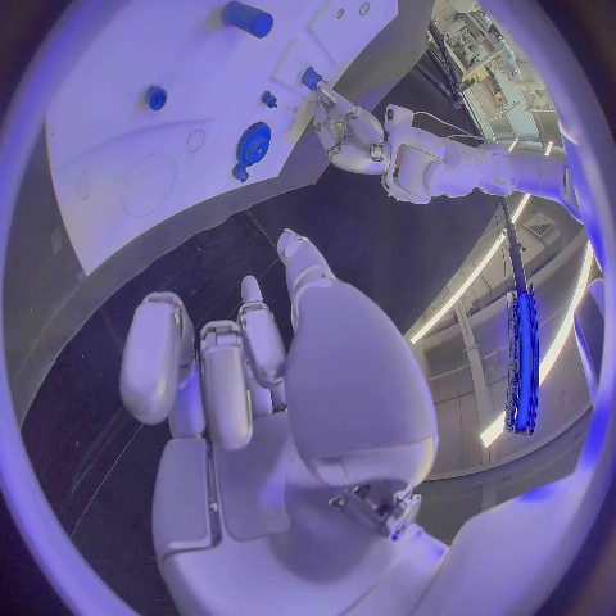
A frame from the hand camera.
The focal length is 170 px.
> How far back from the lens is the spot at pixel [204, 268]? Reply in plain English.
From the viewpoint of this photo, the spot at pixel [204, 268] is 24.5 inches away.
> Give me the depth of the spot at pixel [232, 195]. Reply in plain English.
The camera is separated from the spot at pixel [232, 195] by 11.6 inches.
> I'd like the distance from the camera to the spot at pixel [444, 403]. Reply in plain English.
The spot at pixel [444, 403] is at a depth of 69.2 inches.
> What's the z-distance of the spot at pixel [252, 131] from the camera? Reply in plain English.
In camera coordinates, the spot at pixel [252, 131] has a depth of 7.5 inches.
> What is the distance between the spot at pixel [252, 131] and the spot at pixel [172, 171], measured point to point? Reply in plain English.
As the crow flies, the spot at pixel [252, 131] to the spot at pixel [172, 171] is 4.6 inches.
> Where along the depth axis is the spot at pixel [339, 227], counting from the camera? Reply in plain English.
In camera coordinates, the spot at pixel [339, 227] has a depth of 35.4 inches.
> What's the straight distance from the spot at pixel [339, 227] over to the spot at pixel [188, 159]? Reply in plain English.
The distance of the spot at pixel [339, 227] from the spot at pixel [188, 159] is about 33.4 inches.
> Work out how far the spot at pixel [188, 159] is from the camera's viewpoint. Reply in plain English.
In camera coordinates, the spot at pixel [188, 159] has a depth of 5.9 inches.
